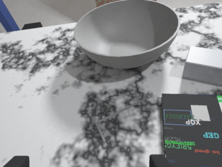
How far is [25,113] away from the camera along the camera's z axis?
26.6 cm

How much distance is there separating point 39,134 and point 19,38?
11.34 inches

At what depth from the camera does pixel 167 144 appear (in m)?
0.19

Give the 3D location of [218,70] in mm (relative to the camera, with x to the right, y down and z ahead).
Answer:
(146, -17, 232)

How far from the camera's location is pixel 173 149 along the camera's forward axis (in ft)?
0.62

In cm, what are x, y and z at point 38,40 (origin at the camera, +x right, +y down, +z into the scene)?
(-16.9, -10.1, 40.5)

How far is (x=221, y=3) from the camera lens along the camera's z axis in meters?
0.39

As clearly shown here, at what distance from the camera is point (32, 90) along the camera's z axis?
0.30 m

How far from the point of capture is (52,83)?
11.86 inches

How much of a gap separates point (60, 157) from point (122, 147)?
7.8cm

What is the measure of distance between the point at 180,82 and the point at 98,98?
4.99 inches

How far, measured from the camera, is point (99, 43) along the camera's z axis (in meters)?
0.34

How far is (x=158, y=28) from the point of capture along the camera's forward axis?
0.32 m

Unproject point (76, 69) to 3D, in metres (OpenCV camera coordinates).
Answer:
(-0.063, -0.025, 0.316)

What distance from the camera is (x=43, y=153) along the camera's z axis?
0.721 feet

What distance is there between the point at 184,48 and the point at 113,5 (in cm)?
16.2
